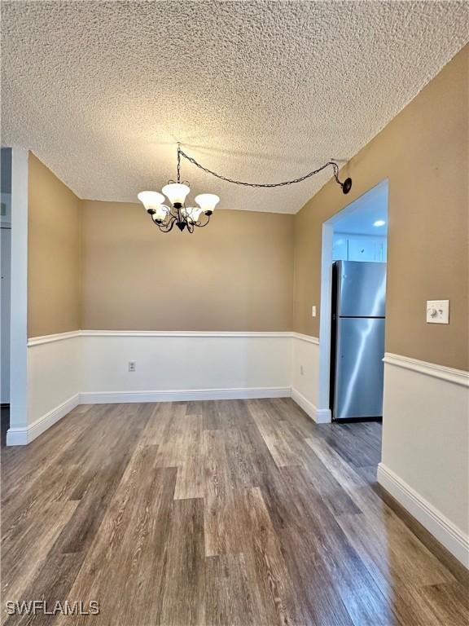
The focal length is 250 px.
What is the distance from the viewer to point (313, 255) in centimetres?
286

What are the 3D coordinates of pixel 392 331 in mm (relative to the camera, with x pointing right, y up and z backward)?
(1056, -122, -1660)

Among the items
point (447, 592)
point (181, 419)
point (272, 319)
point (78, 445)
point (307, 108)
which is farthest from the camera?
point (272, 319)

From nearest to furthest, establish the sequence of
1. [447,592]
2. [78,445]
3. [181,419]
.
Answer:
[447,592], [78,445], [181,419]

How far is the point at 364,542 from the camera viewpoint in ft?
4.17

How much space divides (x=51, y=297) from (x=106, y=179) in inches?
52.4

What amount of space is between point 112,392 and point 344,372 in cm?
276

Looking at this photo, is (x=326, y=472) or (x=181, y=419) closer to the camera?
(x=326, y=472)

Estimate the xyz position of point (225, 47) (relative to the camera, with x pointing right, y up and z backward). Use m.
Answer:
(-0.05, 1.31, -1.24)

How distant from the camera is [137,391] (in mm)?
3143

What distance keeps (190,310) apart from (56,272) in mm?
1490

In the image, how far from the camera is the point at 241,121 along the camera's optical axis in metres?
1.71

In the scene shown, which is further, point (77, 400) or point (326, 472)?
point (77, 400)

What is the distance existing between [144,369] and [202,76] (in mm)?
2875

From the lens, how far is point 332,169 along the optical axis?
2.29 meters

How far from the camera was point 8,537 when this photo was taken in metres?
1.26

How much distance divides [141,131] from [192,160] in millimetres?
449

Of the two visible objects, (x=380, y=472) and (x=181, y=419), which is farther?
(x=181, y=419)

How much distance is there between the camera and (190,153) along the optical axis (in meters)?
2.08

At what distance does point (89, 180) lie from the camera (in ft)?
8.53

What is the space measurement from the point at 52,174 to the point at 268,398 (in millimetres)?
3473

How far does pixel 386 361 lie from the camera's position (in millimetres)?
1715

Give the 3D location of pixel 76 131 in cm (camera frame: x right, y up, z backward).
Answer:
(-119, 136, -187)
